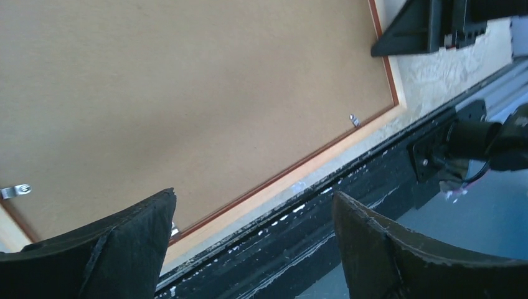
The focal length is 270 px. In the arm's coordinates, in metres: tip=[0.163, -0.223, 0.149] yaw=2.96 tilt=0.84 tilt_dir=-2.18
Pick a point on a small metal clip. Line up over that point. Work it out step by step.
Small metal clip: pixel (18, 190)
Spot straight below the gripper: (202, 163)
Error right in the image ≈ -0.145 m
Error up in the image ≈ -0.014 m
Image right, in the arm's axes = (cos(yaw), sin(yaw)) = (cos(2.96), sin(2.96)) = (-0.984, 0.181)
Image up, in the arm's axes = (-sin(yaw), cos(yaw)) = (-0.181, -0.984)
Move = error right × image right + error up × image up = -0.145 × (-0.984, 0.181) + (-0.014) × (-0.181, -0.984) = (0.145, -0.012) m
Goal = tip + move = (0.163, -0.223) + (0.145, -0.012) = (0.308, -0.235) m
Length of the move = √(0.145² + (-0.012)²) = 0.145 m
Lined up before the move (within 0.02 m)? 0.145 ≥ 0.02, so no
